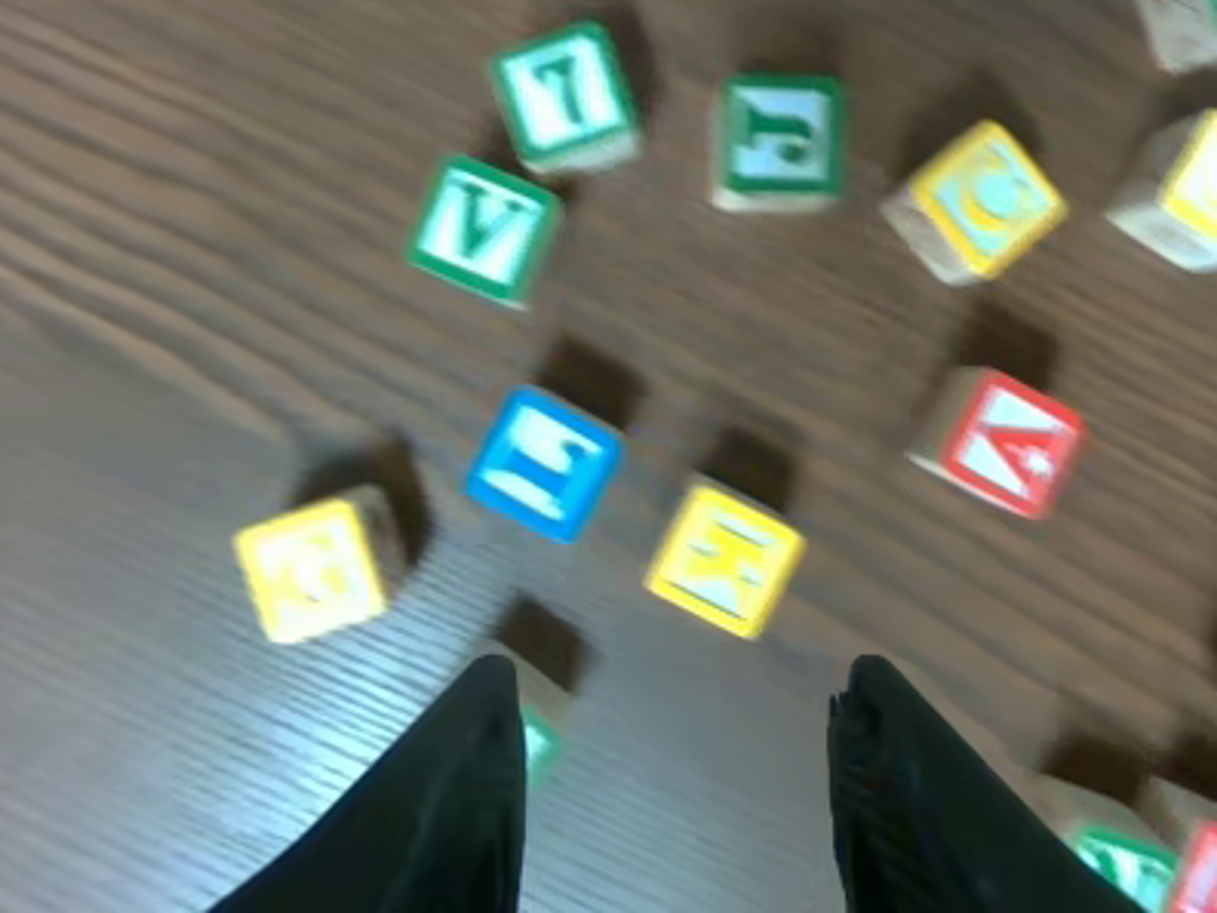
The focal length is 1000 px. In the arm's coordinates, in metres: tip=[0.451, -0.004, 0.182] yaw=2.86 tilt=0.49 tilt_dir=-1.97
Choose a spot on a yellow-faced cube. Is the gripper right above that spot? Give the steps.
Yellow-faced cube: at (729, 557)
Going straight down, the gripper lands at: (625, 497)
Offset right in the picture ≈ 0.026 m
Offset up in the picture ≈ -0.012 m
Picture right, in the arm's axes = (cos(yaw), sin(yaw)) = (cos(2.86), sin(2.86)) = (-0.961, 0.278)
Picture up, in the arm's axes = (-sin(yaw), cos(yaw)) = (-0.278, -0.961)
Move = offset right * picture right + offset up * picture up = 0.026 * (-0.961, 0.278) + (-0.012) * (-0.278, -0.961) = (-0.022, 0.019) m
Goal = tip + move = (0.451, -0.004) + (-0.022, 0.019) = (0.429, 0.015) m
Length of the move = sqrt((-0.022)^2 + 0.019^2) = 0.029 m
Lined up (within 0.02 m)? 0.029 >= 0.02, so no
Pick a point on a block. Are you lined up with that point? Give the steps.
Block: at (975, 207)
Going straight down, the gripper lands at: (625, 497)
Offset right in the picture ≈ 0.088 m
Offset up in the picture ≈ 0.078 m
Picture right, in the arm's axes = (cos(yaw), sin(yaw)) = (cos(2.86), sin(2.86)) = (-0.961, 0.278)
Picture up, in the arm's axes = (-sin(yaw), cos(yaw)) = (-0.278, -0.961)
Move = offset right * picture right + offset up * picture up = 0.088 * (-0.961, 0.278) + 0.078 * (-0.278, -0.961) = (-0.106, -0.050) m
Goal = tip + move = (0.451, -0.004) + (-0.106, -0.050) = (0.345, -0.054) m
Length of the move = sqrt((-0.106)^2 + (-0.050)^2) = 0.117 m
Lined up (within 0.02 m)? 0.117 >= 0.02, so no
